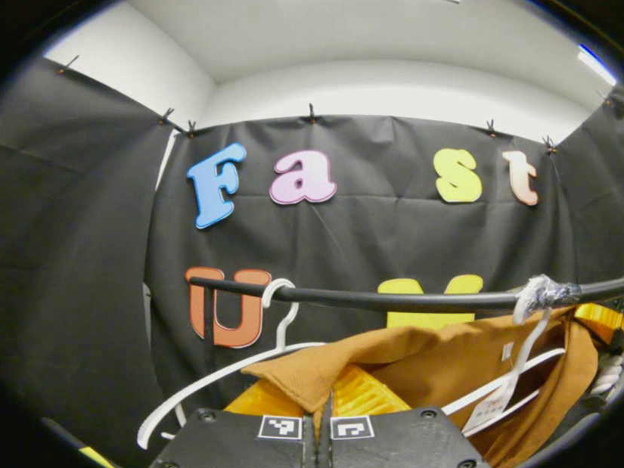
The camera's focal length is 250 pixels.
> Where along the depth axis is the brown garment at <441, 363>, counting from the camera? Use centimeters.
Estimated at 13.6 cm.
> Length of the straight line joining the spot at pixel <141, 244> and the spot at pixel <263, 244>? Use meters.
The distance is about 0.409 m.
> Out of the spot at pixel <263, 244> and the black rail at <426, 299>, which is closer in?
Looks like the black rail at <426, 299>.
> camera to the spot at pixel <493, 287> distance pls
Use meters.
The spot at pixel <493, 287> sits about 0.585 m away.
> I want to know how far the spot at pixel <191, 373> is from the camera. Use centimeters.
The spot at pixel <191, 373> sits about 63.0 cm away.
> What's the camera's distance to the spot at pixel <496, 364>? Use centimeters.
About 13.4 cm from the camera.
